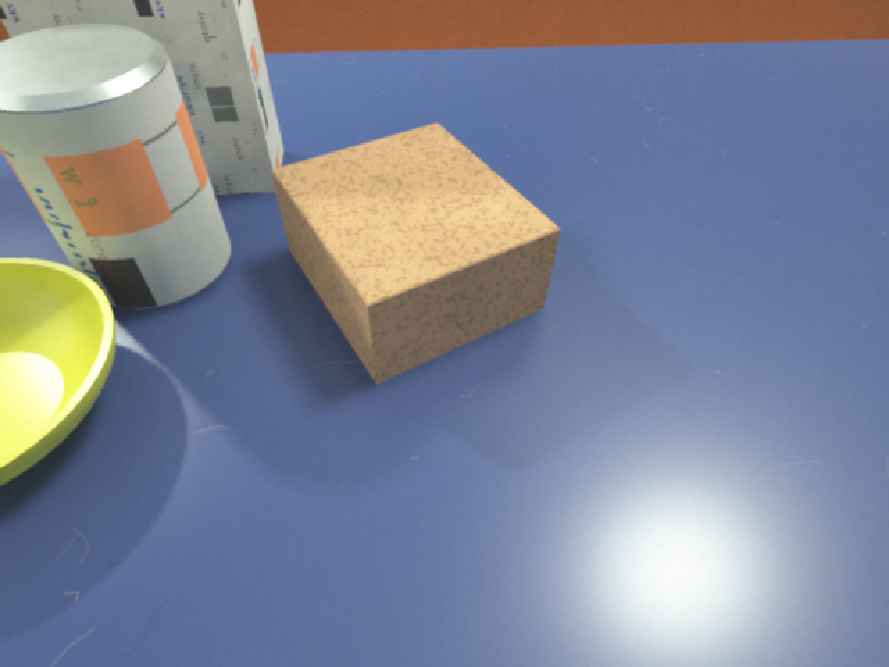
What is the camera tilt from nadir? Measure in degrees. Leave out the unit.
42

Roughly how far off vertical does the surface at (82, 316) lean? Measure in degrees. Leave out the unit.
44

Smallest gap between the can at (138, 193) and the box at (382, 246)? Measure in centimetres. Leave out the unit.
3.1

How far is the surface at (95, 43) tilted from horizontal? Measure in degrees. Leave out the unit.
0

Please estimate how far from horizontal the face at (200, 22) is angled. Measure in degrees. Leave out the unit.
90

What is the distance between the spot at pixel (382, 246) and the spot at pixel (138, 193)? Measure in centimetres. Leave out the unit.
10.5

